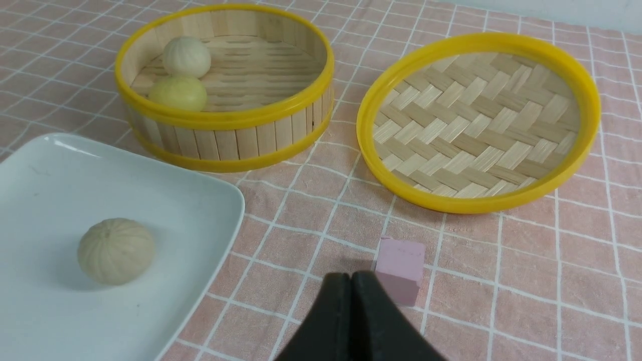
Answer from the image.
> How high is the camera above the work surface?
313 mm.
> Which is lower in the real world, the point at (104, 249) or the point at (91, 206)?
The point at (91, 206).
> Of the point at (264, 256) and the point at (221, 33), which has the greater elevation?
The point at (221, 33).
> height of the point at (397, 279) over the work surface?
30 mm.
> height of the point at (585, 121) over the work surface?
66 mm.
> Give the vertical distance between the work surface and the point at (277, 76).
27 mm.
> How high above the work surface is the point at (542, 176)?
40 mm.
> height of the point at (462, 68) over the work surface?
45 mm.
